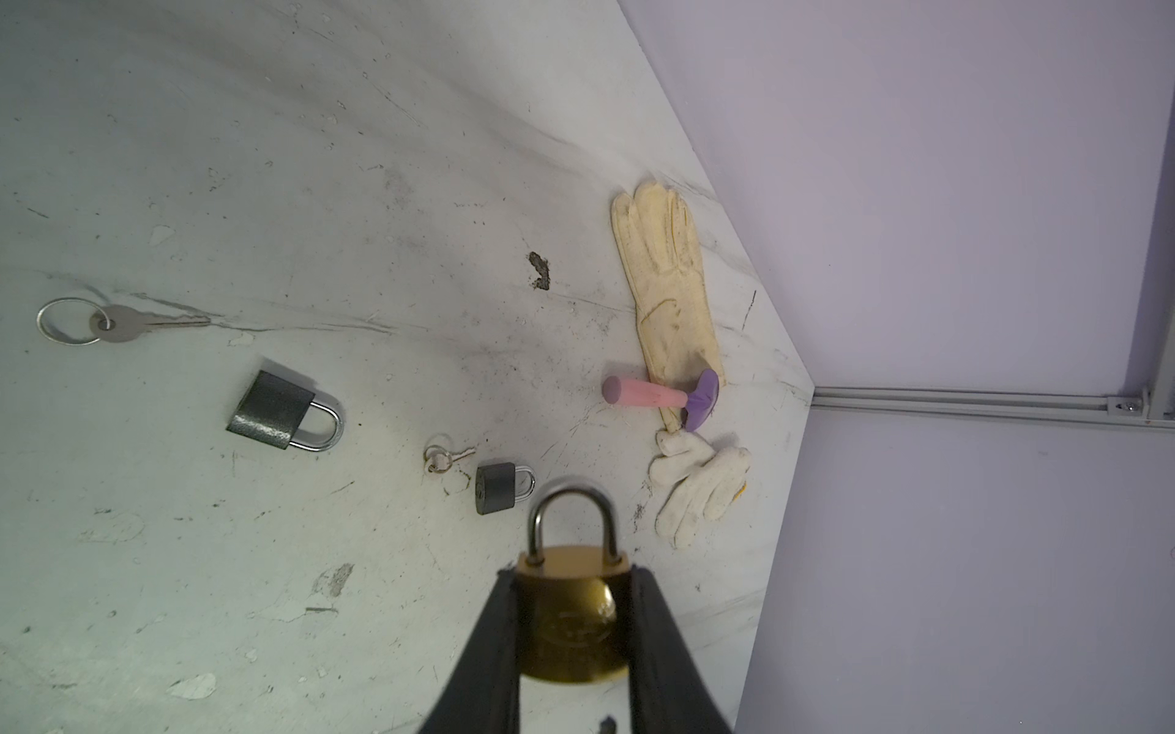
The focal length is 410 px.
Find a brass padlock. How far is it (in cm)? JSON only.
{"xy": [573, 579], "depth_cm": 8.6}
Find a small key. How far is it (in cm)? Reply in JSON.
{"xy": [128, 322], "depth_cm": 19.2}
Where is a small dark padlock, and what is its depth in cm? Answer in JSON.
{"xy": [275, 404], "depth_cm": 21.8}
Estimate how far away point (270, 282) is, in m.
0.23
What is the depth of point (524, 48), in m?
0.34
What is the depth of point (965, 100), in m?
0.38
